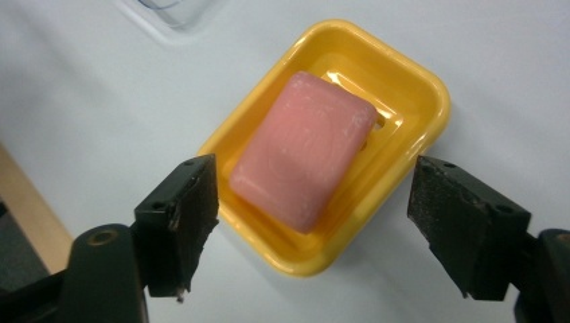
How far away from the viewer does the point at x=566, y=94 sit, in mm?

171 millimeters, roughly.

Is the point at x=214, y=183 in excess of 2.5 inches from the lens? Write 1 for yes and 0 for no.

1

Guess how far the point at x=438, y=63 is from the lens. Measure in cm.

Depth: 18.7 centimeters.

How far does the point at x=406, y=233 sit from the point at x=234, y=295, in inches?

Looks like 4.3 inches.

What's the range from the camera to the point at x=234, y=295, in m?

0.179 meters, roughly.

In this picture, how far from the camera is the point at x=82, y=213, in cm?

Around 20.8 centimeters.

